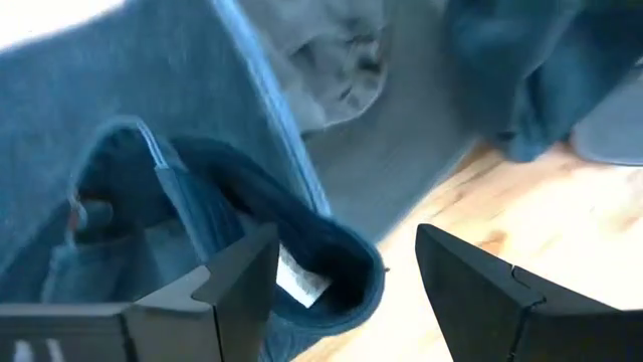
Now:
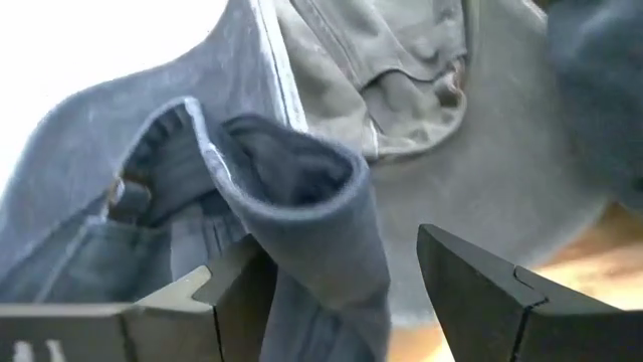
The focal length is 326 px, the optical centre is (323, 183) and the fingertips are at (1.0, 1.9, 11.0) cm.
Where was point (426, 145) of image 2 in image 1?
[358, 110]
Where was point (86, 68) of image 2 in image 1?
out of view
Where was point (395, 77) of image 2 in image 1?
[320, 43]
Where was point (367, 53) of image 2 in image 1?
[291, 20]
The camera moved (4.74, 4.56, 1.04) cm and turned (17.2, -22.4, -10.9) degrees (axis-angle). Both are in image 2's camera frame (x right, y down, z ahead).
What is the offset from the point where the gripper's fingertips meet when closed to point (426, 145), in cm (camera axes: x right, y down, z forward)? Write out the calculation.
Same point in image 1: (358, 110)
Lens distortion: small
Without the rotation = (358, 110) rotated by (-17.2, 22.4, 10.9) degrees = (504, 229)
Parallax in y = 229 − 145 = 84 px
Pixels from centre = 229 − 183 = 46 px
Depth = (focal length × move down − pixels from centre × move ahead) ÷ parallax = (326 × 4.56 − 46 × 1.04) ÷ 84 = (1486.56 − 47.84) ÷ 84 = 1438.72 ÷ 84 = 17.1 cm
Right of the camera = (x − centre x) × depth ÷ focal length = (426 − 323) × 17.1 ÷ 326 = 5.4 cm
Down from the camera = (y − centre y) × depth ÷ focal length = (145 − 183) × 17.1 ÷ 326 = -2.0 cm
Offset = (right, down, depth) − fingertips = (5.4, -2.0, 17.1) − (1.0, 1.9, 11.0) = (4.4, -3.9, 6.1) cm
Between the fingers? no
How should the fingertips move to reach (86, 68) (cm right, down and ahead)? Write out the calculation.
Same point in image 1: out of view, so can't triangulate
Depth by eye ≈ 23.4 cm
Right of the camera ≈ -17.2 cm
Down from the camera ≈ -8.4 cm
Offset = (right, down, depth) − fingertips = (-17.2, -8.4, 23.4) − (1.0, 1.9, 11.0) = (-18.2, -10.3, 12.4) cm
Between the fingers? no
